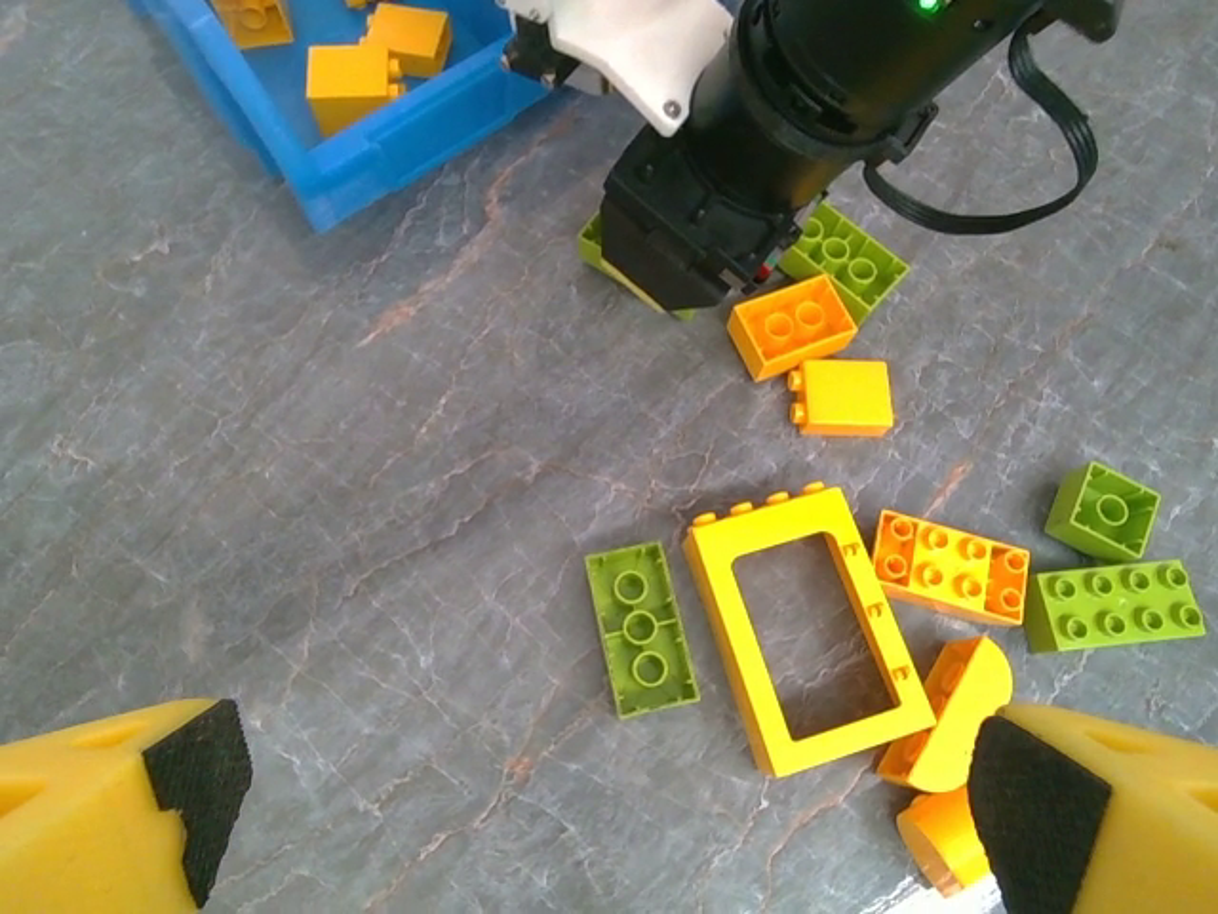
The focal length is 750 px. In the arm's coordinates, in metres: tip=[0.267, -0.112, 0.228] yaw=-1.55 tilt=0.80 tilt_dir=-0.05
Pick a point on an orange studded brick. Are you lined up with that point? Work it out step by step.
Orange studded brick: pixel (948, 566)
Going straight down, the gripper lands at: (576, 731)
Error right in the picture: about 0.152 m
Error up in the picture: about 0.064 m
Picture right, in the arm's axes = (cos(yaw), sin(yaw)) = (cos(-1.55), sin(-1.55)) = (0.021, -1.000)
Picture up, in the arm's axes = (-sin(yaw), cos(yaw)) = (1.000, 0.021)
Move = error right * picture right + error up * picture up = 0.152 * (0.021, -1.000) + 0.064 * (1.000, 0.021) = (0.067, -0.151) m
Goal = tip + move = (0.267, -0.112) + (0.067, -0.151) = (0.334, -0.263) m
Length of the move = sqrt(0.067^2 + (-0.151)^2) = 0.165 m
Lined up (within 0.02 m)? 0.165 >= 0.02, so no
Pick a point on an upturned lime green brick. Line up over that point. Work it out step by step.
Upturned lime green brick: pixel (642, 625)
Going straight down, the gripper lands at: (576, 731)
Error right in the picture: about 0.026 m
Error up in the picture: about 0.039 m
Picture right, in the arm's axes = (cos(yaw), sin(yaw)) = (cos(-1.55), sin(-1.55)) = (0.021, -1.000)
Picture up, in the arm's axes = (-sin(yaw), cos(yaw)) = (1.000, 0.021)
Move = error right * picture right + error up * picture up = 0.026 * (0.021, -1.000) + 0.039 * (1.000, 0.021) = (0.040, -0.025) m
Goal = tip + move = (0.267, -0.112) + (0.040, -0.025) = (0.307, -0.137) m
Length of the move = sqrt(0.040^2 + (-0.025)^2) = 0.047 m
Lined up to begin with (within 0.02 m)? 0.047 >= 0.02, so no
